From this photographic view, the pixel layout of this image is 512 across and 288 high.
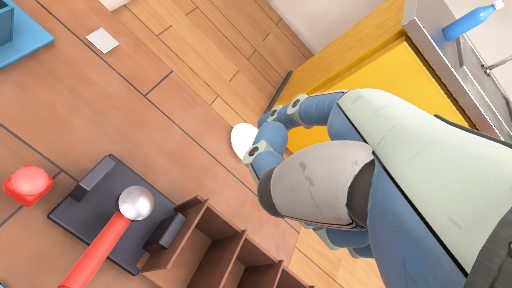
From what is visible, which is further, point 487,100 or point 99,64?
point 487,100

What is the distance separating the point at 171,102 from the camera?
40.0 centimetres

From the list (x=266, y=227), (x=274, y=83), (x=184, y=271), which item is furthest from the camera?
(x=274, y=83)

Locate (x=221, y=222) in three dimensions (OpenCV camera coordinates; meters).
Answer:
(-0.036, 0.082, 0.313)

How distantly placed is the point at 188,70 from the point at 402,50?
3.139 ft

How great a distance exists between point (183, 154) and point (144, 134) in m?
0.053

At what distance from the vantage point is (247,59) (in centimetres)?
181.4

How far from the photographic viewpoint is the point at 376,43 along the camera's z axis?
47.61 inches

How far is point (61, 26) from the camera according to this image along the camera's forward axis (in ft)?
1.133

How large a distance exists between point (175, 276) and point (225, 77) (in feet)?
4.656

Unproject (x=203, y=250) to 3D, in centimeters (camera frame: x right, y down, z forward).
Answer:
(-6.0, 12.2, 34.5)

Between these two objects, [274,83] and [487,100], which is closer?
[487,100]

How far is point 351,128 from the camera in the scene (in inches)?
3.66

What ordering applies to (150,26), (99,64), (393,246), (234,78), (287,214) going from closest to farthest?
(393,246) < (287,214) < (99,64) < (150,26) < (234,78)

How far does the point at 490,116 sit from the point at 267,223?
1.173m

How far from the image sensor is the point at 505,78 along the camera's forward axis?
1.946m

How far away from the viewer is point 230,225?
0.310 meters

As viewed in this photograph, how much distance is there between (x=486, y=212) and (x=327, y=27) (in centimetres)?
232.3

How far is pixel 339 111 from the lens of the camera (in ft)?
0.346

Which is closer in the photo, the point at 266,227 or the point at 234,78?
the point at 266,227

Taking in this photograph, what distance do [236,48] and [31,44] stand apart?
5.094 ft

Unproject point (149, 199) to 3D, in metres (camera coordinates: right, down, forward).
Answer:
(-0.100, 0.052, 0.282)

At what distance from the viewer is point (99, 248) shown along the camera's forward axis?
0.773ft
